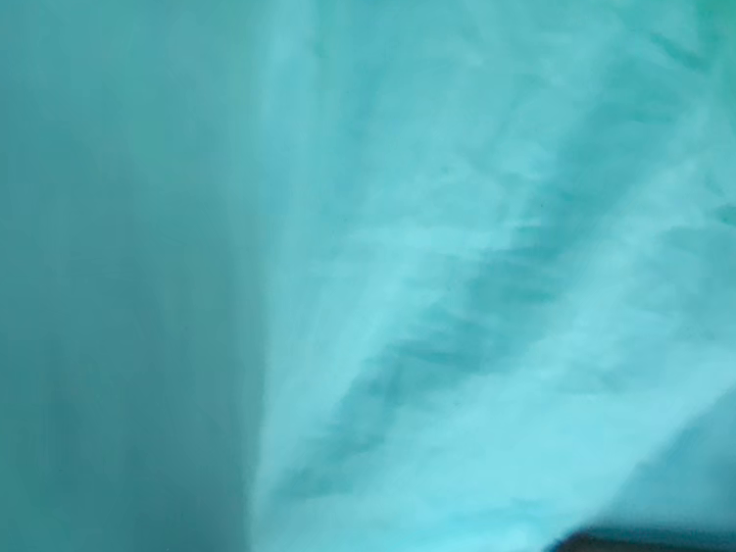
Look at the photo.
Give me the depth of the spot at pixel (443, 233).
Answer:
11.2 centimeters.
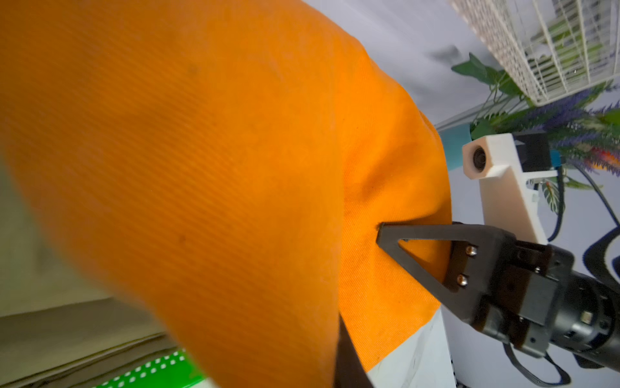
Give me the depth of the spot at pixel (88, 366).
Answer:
21.5 centimeters.
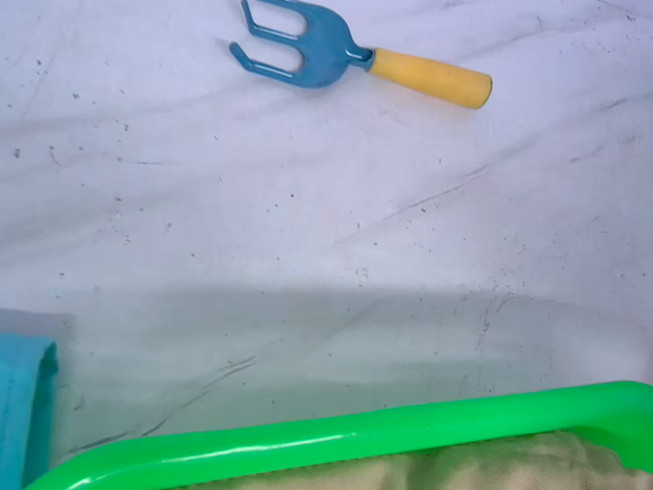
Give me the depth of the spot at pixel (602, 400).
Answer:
25.1 centimeters.
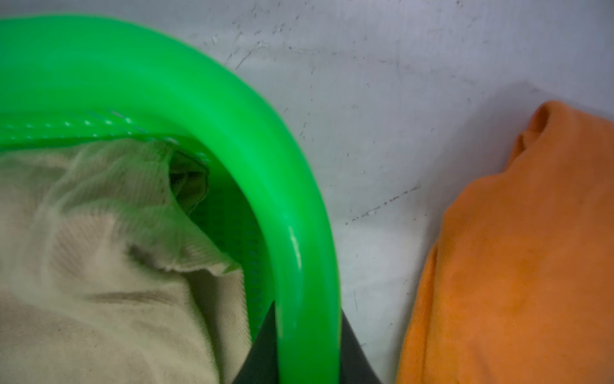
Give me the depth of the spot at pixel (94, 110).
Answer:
7.4 centimeters.
